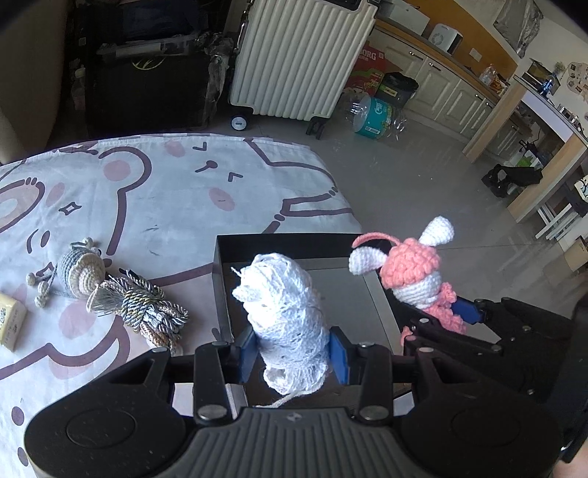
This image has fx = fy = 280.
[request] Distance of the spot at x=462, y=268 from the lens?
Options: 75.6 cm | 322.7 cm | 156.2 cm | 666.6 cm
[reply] 75.6 cm
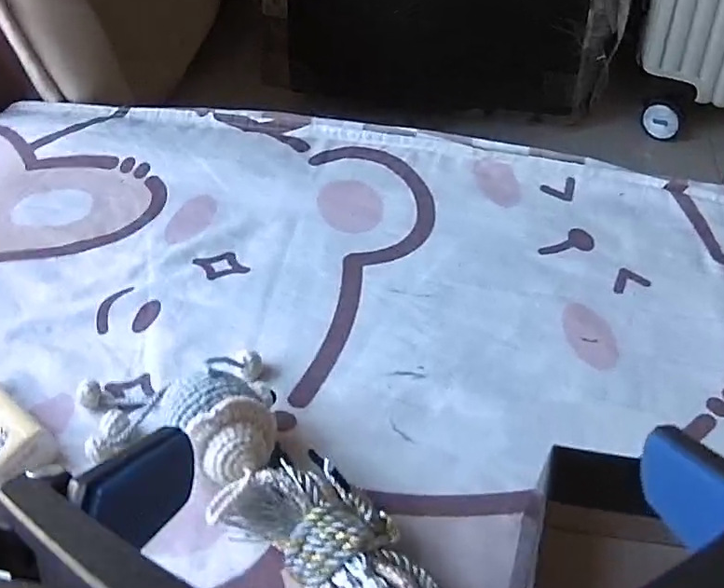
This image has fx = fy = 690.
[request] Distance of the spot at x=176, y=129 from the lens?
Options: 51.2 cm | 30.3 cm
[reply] 51.2 cm
